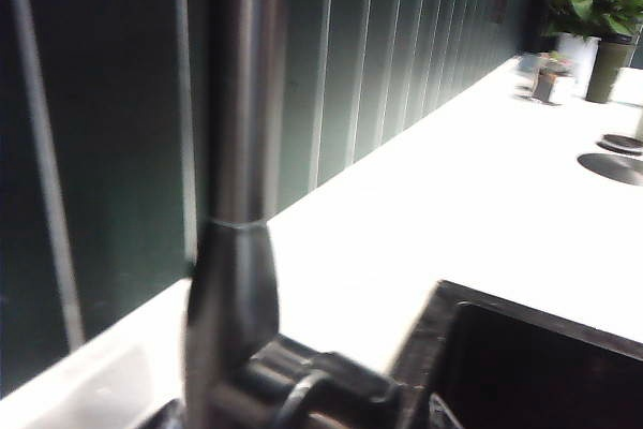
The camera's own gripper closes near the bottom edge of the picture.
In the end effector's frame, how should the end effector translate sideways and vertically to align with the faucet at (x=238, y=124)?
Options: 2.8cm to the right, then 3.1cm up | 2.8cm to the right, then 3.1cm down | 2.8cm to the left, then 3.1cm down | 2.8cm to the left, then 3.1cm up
2.8cm to the left, then 3.1cm up
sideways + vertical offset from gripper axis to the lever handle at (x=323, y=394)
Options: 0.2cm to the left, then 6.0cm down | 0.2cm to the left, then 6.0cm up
0.2cm to the left, then 6.0cm down
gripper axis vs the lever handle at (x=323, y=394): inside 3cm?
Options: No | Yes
No
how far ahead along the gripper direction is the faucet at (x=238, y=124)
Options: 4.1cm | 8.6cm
8.6cm
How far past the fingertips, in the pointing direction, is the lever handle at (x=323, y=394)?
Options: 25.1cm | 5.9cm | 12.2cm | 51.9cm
5.9cm
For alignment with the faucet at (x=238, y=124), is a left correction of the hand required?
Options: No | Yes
Yes
